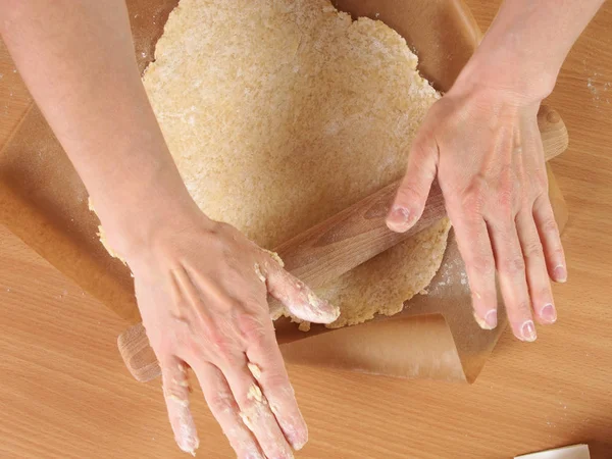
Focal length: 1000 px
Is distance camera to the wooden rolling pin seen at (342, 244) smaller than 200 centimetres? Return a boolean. True
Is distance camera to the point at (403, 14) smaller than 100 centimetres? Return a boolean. True
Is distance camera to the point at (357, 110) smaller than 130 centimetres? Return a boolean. True
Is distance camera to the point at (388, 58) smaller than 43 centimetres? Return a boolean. False
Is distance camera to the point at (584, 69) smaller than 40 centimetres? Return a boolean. False
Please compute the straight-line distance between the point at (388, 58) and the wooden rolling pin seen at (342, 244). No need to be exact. Approx. 6 inches
